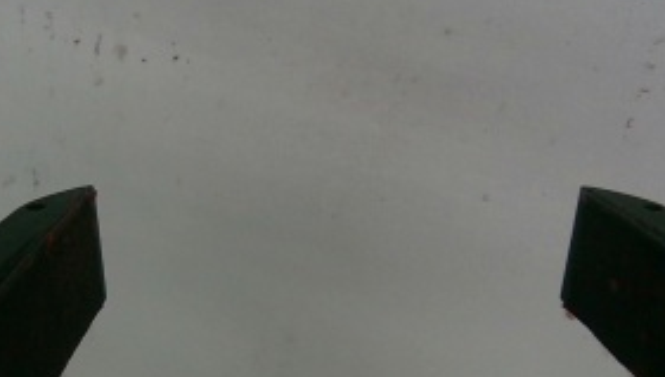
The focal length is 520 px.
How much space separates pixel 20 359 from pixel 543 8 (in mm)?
183

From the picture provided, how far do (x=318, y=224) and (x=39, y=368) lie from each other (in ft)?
0.447

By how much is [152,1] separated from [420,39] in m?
0.098

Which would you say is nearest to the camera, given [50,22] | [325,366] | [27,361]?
[27,361]

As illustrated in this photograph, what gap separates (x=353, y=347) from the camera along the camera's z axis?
21.3 cm

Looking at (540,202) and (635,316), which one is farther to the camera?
(540,202)

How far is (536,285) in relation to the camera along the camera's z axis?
20.5 cm

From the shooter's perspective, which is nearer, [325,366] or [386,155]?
[386,155]

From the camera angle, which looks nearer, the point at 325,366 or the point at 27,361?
the point at 27,361

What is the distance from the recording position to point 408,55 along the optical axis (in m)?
0.186

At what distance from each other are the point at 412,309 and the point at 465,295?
0.021m

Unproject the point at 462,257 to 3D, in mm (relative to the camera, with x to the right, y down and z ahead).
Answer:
(49, 26, 203)

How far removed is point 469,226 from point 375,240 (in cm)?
3.6

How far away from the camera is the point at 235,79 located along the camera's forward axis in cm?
18.9

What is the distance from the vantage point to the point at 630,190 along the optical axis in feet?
0.643

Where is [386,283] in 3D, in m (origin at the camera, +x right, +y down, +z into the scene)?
(0.021, 0.037, 0.207)

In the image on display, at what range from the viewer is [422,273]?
20.5 centimetres

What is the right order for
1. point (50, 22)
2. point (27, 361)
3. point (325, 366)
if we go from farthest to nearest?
1. point (325, 366)
2. point (50, 22)
3. point (27, 361)

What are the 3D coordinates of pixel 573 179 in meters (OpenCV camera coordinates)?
(0.087, -0.004, 0.195)

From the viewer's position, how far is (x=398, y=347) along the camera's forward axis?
21.3 centimetres

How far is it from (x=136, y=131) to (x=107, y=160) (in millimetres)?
17

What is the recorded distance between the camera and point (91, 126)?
0.194 metres

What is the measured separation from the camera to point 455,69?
18.7 centimetres
